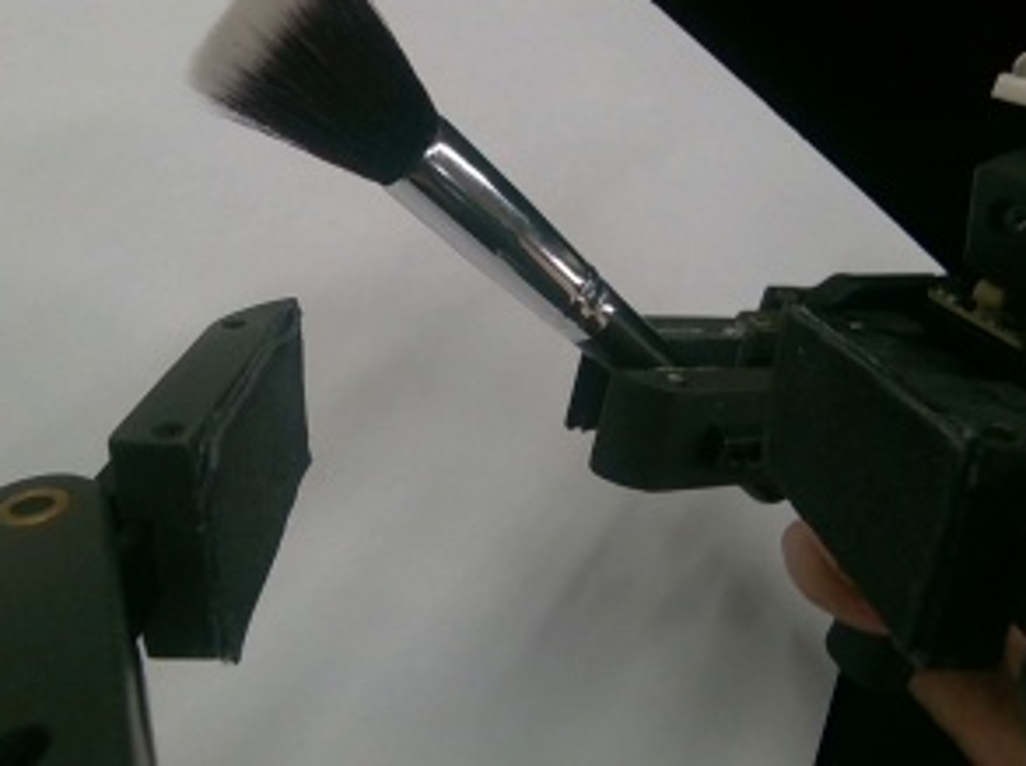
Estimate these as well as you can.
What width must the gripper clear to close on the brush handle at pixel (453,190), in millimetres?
About 13mm across.

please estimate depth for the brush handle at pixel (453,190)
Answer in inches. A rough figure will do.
It's 4in away.

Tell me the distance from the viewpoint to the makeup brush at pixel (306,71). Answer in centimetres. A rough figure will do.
I'd estimate 10cm.

